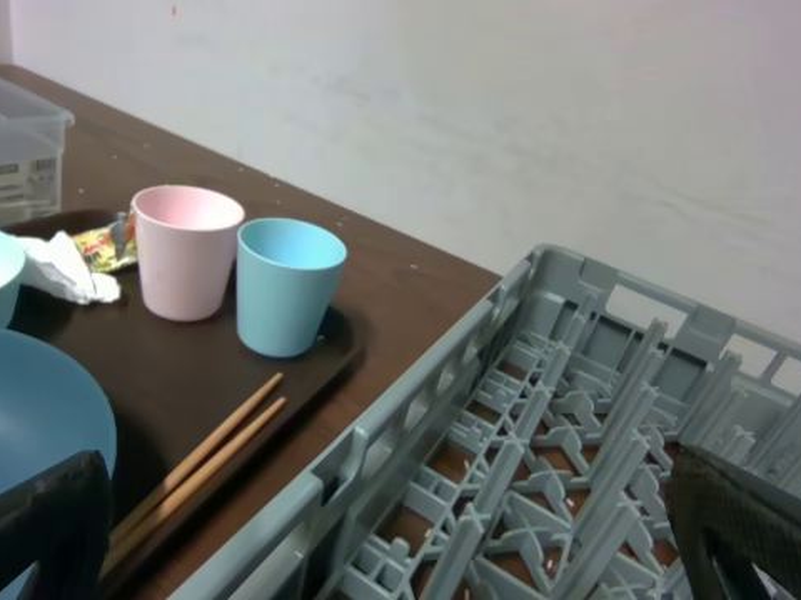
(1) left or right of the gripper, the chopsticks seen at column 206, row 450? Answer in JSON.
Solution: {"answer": "left"}
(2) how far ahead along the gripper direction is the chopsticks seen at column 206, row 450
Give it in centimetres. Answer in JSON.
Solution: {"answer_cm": 16.6}
